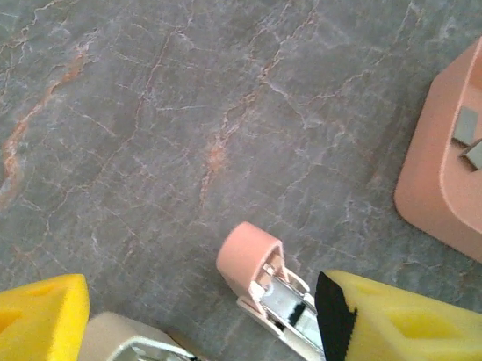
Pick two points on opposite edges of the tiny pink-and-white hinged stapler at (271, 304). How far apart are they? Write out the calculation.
Real span ≈ 3.0 cm
Edges: (252, 316), (305, 284)
Span in the image = sqrt((305 - 252)^2 + (316 - 284)^2) = 62 px
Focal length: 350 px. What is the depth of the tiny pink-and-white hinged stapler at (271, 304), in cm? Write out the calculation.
Distance = focal length * real span / span in the image = 350 * 3.0 / 62 = 16.9 cm
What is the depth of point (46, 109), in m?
0.197
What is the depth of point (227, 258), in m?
0.124
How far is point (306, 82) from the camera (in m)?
0.226
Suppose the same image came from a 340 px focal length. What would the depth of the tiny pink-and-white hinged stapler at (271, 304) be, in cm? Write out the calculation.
Distance = focal length * real span / span in the image = 340 * 3.0 / 62 = 16.5 cm
